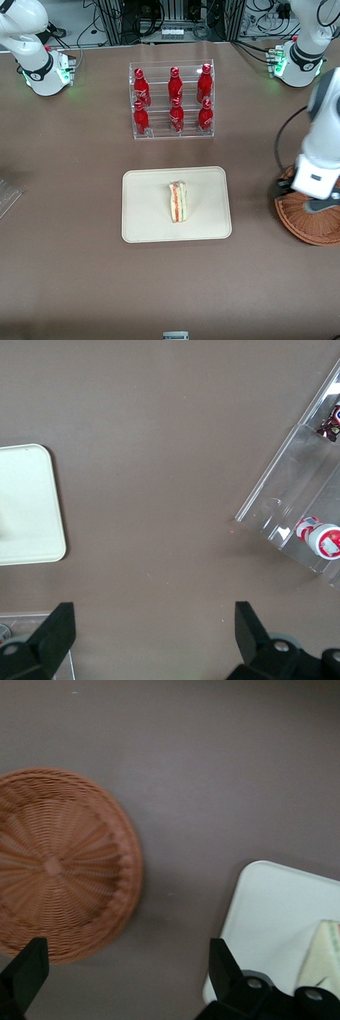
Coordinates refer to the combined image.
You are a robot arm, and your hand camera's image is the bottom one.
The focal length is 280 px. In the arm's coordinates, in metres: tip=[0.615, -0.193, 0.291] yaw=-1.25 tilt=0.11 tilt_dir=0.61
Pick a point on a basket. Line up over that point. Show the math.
Basket: at (42, 865)
Going straight down, the gripper lands at: (148, 875)
Error right in the picture ≈ -0.173 m
Error up in the picture ≈ 0.018 m
Picture right, in the arm's axes = (cos(yaw), sin(yaw)) = (cos(-1.25), sin(-1.25)) = (0.315, -0.949)
Picture up, in the arm's axes = (-sin(yaw), cos(yaw)) = (0.949, 0.315)
Move = error right × picture right + error up × picture up = -0.173 × (0.315, -0.949) + 0.018 × (0.949, 0.315) = (-0.037, 0.170) m
New position = tip + move = (0.615, -0.193) + (-0.037, 0.170) = (0.578, -0.023) m
Length of the move = √((-0.037)² + 0.170²) = 0.174 m
Lined up before the move (within 0.02 m)? 0.174 ≥ 0.02, so no
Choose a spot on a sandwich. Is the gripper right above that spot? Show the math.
Sandwich: at (334, 962)
Going straight down, the gripper lands at: (148, 875)
Error right in the picture ≈ 0.285 m
Error up in the picture ≈ -0.134 m
Picture right, in the arm's axes = (cos(yaw), sin(yaw)) = (cos(-1.25), sin(-1.25)) = (0.315, -0.949)
Picture up, in the arm's axes = (-sin(yaw), cos(yaw)) = (0.949, 0.315)
Move = error right × picture right + error up × picture up = 0.285 × (0.315, -0.949) + (-0.134) × (0.949, 0.315) = (-0.037, -0.313) m
New position = tip + move = (0.615, -0.193) + (-0.037, -0.313) = (0.578, -0.506) m
Length of the move = √((-0.037)² + (-0.313)²) = 0.315 m
Lined up (within 0.02 m)? 0.315 ≥ 0.02, so no
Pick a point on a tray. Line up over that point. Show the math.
Tray: at (270, 914)
Going straight down, the gripper lands at: (148, 875)
Error right in the picture ≈ 0.200 m
Error up in the picture ≈ -0.067 m
Picture right, in the arm's axes = (cos(yaw), sin(yaw)) = (cos(-1.25), sin(-1.25)) = (0.315, -0.949)
Picture up, in the arm's axes = (-sin(yaw), cos(yaw)) = (0.949, 0.315)
Move = error right × picture right + error up × picture up = 0.200 × (0.315, -0.949) + (-0.067) × (0.949, 0.315) = (-0.001, -0.211) m
New position = tip + move = (0.615, -0.193) + (-0.001, -0.211) = (0.614, -0.404) m
Length of the move = √((-0.001)² + (-0.211)²) = 0.211 m
Lined up before the move (within 0.02 m)? 0.211 ≥ 0.02, so no
